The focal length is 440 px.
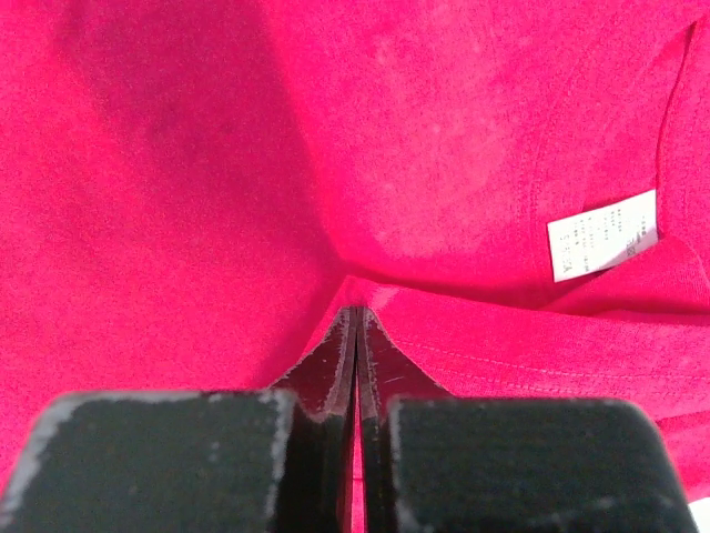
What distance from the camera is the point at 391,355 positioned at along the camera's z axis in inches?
3.92

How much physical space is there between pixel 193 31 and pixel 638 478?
0.156 m

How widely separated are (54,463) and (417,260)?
14.0cm

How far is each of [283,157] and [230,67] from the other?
3.3cm

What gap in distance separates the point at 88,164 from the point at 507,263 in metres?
0.153

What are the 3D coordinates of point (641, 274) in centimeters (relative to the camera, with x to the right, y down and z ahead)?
(10.7, 0.4, 16.2)

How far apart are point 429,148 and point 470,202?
0.025 meters

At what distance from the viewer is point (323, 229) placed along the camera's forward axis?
159 millimetres

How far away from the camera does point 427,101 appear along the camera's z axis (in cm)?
14.6

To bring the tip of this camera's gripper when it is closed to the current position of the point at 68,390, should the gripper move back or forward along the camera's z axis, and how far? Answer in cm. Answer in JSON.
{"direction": "forward", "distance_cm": 2.7}

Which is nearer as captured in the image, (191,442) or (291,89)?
(191,442)

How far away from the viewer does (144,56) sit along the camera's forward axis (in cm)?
13.9

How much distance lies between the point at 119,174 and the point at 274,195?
0.175 feet

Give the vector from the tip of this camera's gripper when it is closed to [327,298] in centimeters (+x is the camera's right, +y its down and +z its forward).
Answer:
(-1.0, -0.4, 1.8)

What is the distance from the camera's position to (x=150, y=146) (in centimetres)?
14.7

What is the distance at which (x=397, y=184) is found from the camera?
154mm

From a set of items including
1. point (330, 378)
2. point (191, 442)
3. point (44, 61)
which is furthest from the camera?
point (44, 61)

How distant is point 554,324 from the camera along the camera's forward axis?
0.523 ft

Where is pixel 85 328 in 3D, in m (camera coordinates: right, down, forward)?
(-0.105, 0.025, 0.167)

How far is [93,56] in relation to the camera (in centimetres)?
13.8

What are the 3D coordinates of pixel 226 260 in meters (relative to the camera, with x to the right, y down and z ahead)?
(-0.048, -0.002, 0.161)

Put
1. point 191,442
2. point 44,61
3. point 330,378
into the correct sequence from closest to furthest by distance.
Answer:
1. point 191,442
2. point 330,378
3. point 44,61

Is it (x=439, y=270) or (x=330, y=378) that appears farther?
(x=439, y=270)

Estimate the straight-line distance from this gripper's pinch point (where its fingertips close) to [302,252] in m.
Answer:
0.031

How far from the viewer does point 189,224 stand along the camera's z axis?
0.514ft

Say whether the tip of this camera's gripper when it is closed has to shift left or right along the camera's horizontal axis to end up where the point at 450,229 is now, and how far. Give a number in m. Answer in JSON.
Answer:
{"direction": "right", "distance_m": 0.036}
